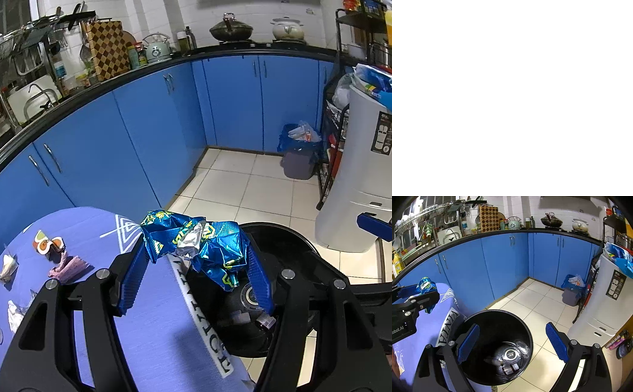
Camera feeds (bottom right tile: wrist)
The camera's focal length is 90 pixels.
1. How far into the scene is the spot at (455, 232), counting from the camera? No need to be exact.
about 72 centimetres
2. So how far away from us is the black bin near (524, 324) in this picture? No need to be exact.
about 23 centimetres
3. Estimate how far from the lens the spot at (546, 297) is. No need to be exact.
about 109 centimetres
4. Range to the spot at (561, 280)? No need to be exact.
about 107 centimetres
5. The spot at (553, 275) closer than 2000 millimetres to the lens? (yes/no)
yes
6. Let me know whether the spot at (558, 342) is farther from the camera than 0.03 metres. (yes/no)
yes
